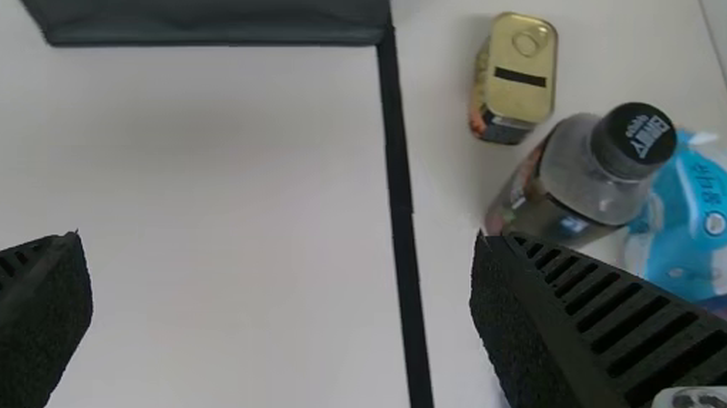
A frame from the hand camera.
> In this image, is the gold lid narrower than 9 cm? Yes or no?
Yes
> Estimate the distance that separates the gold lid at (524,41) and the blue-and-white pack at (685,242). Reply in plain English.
The gold lid at (524,41) and the blue-and-white pack at (685,242) are 19.8 cm apart.
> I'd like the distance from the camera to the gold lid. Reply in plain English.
Along the camera's viewing axis, the gold lid is 46.1 cm out.
